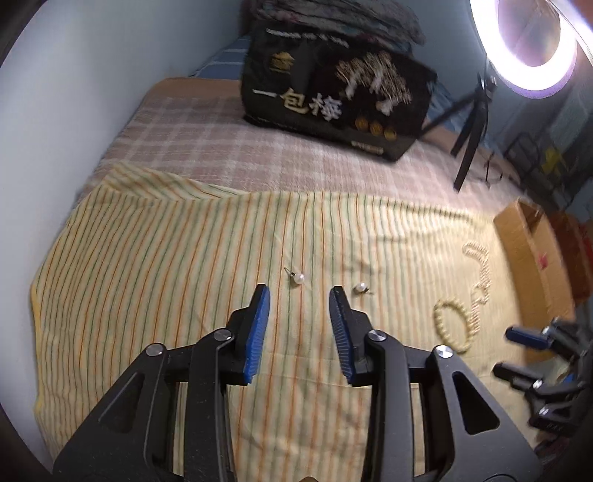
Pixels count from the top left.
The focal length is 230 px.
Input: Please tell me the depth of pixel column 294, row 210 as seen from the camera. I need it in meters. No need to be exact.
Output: 0.22 m.
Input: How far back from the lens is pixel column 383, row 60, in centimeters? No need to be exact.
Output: 20 cm.
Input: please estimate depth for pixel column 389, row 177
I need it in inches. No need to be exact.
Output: 11 in.
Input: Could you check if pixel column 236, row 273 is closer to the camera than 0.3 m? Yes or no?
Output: Yes.
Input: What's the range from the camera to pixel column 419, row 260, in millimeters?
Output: 215 mm.
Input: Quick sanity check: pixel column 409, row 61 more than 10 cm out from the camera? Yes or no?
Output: Yes.
